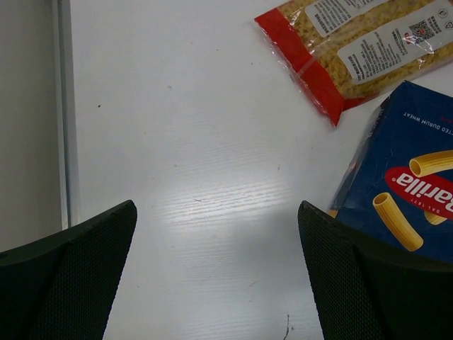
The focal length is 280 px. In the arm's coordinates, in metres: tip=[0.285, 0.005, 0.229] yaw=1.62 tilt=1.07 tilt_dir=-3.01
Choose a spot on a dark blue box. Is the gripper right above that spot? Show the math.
Dark blue box: pixel (403, 191)
Where the gripper would land: (247, 215)
Gap right in the picture ≈ 0.159 m
Gap up in the picture ≈ 0.021 m
Picture right, in the arm's axes = (cos(yaw), sin(yaw)) = (cos(1.62), sin(1.62)) = (-0.049, 0.999)
Picture up, in the arm's axes = (-sin(yaw), cos(yaw)) = (-0.999, -0.049)
Move = gap right * picture right + gap up * picture up = 0.159 * (-0.049, 0.999) + 0.021 * (-0.999, -0.049) = (-0.029, 0.158) m
Target = tip + move = (0.285, 0.005) + (-0.029, 0.158) = (0.256, 0.163) m
Length of the move = sqrt((-0.029)^2 + 0.158^2) = 0.161 m
Lined up (within 0.02 m)? 0.161 >= 0.02, so no
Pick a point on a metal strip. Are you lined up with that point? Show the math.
Metal strip: pixel (64, 106)
Where the gripper would land: (247, 215)
Gap right in the picture ≈ -0.287 m
Gap up in the picture ≈ 0.169 m
Picture right, in the arm's axes = (cos(yaw), sin(yaw)) = (cos(1.62), sin(1.62)) = (-0.049, 0.999)
Picture up, in the arm's axes = (-sin(yaw), cos(yaw)) = (-0.999, -0.049)
Move = gap right * picture right + gap up * picture up = -0.287 * (-0.049, 0.999) + 0.169 * (-0.999, -0.049) = (-0.155, -0.295) m
Target = tip + move = (0.285, 0.005) + (-0.155, -0.295) = (0.130, -0.290) m
Length of the move = sqrt((-0.155)^2 + (-0.295)^2) = 0.333 m
Lined up (within 0.02 m)? 0.333 >= 0.02, so no
